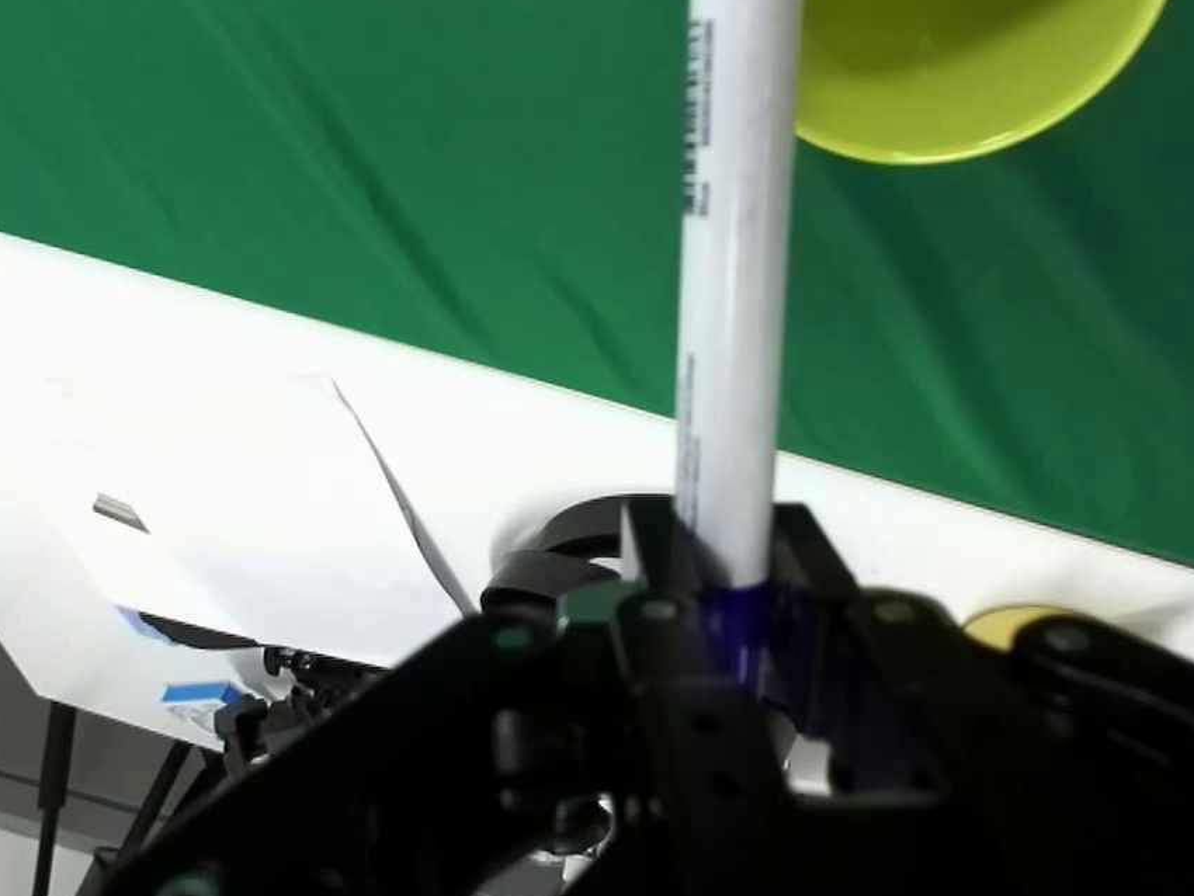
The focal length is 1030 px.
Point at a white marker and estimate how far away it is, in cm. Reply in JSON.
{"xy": [724, 323], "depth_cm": 14.1}
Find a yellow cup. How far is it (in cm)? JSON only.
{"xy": [967, 33], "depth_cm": 23.6}
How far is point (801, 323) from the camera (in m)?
0.406
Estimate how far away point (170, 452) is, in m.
0.654
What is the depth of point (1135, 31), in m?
0.195
